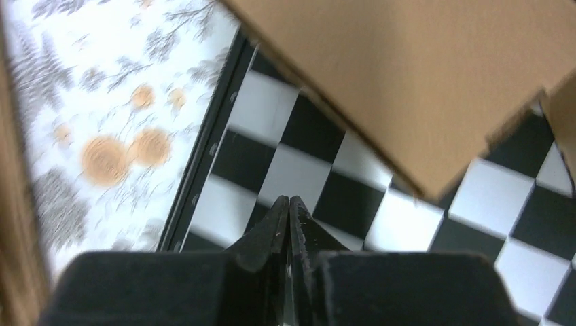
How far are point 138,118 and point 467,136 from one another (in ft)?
0.688

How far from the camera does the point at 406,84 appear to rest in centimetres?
11.9

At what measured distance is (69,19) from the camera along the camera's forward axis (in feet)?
0.723

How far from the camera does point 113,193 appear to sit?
0.221 meters

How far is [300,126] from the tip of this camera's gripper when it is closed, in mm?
52

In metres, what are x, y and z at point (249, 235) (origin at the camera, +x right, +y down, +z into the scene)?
(-0.013, 0.022, 0.094)

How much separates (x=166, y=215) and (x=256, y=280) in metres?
0.193

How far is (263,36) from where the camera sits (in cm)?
12.8

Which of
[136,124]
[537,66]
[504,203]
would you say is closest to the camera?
[537,66]

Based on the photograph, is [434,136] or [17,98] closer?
[434,136]

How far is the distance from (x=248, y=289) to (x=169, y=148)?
0.190m

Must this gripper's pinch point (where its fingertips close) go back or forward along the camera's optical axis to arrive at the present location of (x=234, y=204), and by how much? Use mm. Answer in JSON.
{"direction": "forward", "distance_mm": 37}

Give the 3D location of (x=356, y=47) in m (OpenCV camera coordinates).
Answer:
(0.027, -0.049, 0.121)

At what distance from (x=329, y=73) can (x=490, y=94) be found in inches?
2.54

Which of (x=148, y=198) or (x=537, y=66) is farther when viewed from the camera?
(x=148, y=198)

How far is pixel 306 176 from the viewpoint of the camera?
179 millimetres

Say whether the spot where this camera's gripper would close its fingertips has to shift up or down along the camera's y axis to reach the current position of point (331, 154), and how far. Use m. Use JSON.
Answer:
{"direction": "up", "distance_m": 0.025}

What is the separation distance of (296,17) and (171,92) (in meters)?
0.125

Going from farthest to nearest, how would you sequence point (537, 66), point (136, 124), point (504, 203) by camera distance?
point (136, 124), point (504, 203), point (537, 66)

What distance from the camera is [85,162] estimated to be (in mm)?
223

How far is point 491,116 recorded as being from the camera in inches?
4.58

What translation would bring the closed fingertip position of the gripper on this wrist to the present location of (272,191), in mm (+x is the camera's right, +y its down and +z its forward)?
(-10, -2, 33)

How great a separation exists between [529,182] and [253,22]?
16.9cm

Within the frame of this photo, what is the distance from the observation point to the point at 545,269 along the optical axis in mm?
163

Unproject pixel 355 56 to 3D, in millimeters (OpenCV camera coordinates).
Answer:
(27, -46, 121)

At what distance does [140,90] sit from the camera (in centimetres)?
21.5

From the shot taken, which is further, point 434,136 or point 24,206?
point 24,206
